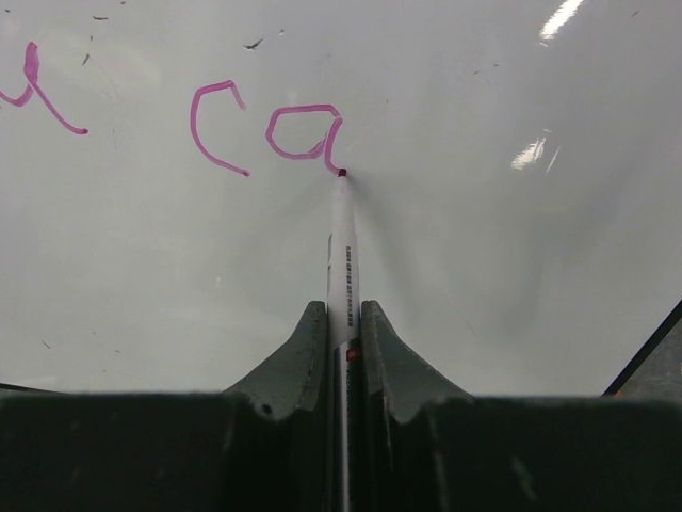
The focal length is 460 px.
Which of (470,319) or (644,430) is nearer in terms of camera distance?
(644,430)

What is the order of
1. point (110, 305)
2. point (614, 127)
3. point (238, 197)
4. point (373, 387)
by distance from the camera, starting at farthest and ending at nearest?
point (110, 305) > point (238, 197) > point (614, 127) > point (373, 387)

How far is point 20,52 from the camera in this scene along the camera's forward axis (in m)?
0.176

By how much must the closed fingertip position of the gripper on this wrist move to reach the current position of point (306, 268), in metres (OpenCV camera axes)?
(-0.019, -0.012, 0.074)

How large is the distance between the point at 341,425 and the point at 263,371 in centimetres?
2.0

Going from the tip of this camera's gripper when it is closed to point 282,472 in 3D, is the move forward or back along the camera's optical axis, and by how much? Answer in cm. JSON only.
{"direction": "back", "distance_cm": 9.5}

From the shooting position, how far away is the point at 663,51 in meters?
0.144

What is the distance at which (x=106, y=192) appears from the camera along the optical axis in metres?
0.211

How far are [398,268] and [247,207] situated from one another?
0.074 meters

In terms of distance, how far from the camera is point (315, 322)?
12.1 centimetres

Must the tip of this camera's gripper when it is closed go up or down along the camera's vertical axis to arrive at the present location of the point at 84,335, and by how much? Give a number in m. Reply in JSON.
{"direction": "down", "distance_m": 0.031}

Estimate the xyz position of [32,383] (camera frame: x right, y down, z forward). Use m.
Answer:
(-0.216, 0.089, 0.325)

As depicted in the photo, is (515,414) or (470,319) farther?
(470,319)

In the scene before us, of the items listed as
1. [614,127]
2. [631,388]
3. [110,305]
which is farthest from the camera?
[631,388]

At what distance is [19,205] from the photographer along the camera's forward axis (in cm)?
22.3

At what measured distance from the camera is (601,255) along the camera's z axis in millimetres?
195

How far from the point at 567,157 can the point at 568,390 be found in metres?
0.147

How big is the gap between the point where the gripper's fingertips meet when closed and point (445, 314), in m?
0.096

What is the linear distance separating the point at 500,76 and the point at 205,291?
173mm

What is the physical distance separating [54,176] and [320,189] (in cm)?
12.2

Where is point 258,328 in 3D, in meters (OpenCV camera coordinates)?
(-0.046, 0.040, 0.257)

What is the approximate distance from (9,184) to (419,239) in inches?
7.53

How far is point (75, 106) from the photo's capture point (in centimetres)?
18.6

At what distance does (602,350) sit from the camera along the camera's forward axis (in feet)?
0.755

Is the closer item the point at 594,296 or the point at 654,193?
the point at 654,193

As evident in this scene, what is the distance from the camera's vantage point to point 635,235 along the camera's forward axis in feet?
0.609

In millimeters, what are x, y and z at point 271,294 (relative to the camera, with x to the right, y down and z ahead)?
(-36, 20, 239)
